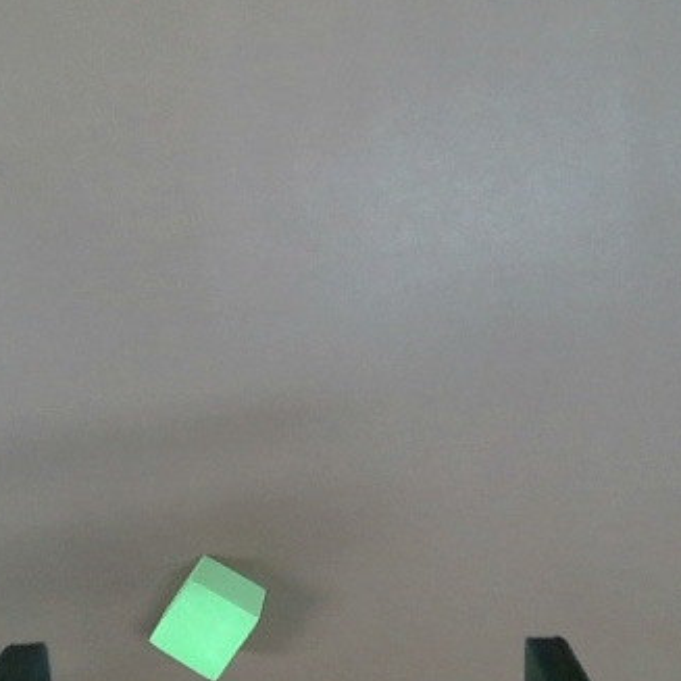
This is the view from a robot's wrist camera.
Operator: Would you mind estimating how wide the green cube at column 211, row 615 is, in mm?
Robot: Maybe 61 mm.
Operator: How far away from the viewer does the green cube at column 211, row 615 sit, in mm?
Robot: Depth: 603 mm.
